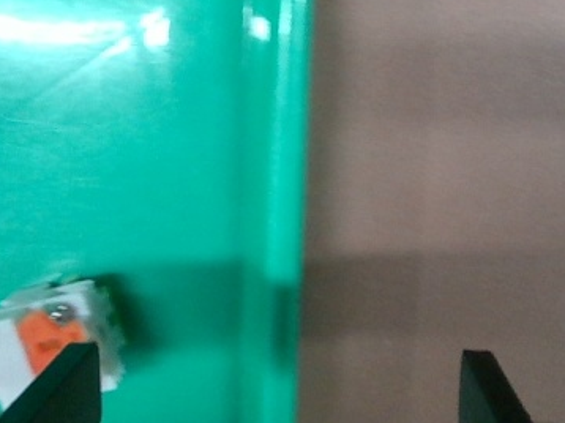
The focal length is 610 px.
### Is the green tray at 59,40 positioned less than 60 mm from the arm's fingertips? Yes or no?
no

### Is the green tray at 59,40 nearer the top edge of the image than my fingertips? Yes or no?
yes

